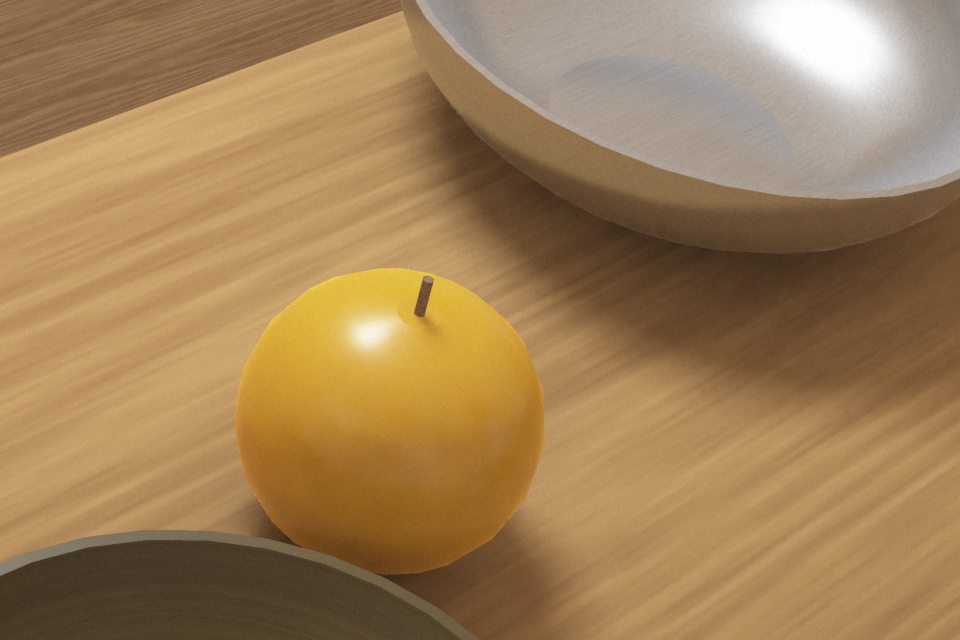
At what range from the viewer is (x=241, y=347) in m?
0.595

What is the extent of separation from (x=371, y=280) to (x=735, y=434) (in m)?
0.134

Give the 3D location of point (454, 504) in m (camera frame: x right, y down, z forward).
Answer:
(-0.006, 0.041, 0.508)

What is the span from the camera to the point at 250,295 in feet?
2.007

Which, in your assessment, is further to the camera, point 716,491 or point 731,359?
point 731,359

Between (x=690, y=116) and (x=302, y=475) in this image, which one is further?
(x=690, y=116)

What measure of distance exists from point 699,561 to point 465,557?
61 millimetres

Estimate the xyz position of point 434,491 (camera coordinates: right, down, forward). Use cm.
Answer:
(-1.0, 3.8, 50.5)

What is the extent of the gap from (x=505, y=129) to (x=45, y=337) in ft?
0.450

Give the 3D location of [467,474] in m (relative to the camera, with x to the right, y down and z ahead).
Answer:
(-0.003, 0.034, 0.507)

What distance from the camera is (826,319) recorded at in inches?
26.00

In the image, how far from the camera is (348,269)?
24.77 inches

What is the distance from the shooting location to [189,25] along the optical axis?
220.7 centimetres

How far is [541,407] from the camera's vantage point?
528 mm

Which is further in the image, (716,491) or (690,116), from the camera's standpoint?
(690,116)

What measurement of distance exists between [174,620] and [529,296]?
7.05 inches

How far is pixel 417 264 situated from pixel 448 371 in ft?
0.441

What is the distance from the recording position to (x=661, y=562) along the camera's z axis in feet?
1.865

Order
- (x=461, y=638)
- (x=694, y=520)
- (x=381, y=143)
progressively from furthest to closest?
(x=381, y=143)
(x=694, y=520)
(x=461, y=638)

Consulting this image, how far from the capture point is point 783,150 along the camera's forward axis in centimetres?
71.6

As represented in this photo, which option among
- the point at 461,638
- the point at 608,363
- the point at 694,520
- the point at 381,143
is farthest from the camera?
the point at 381,143

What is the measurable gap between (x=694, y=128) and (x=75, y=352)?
0.227m

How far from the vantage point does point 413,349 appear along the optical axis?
507 millimetres
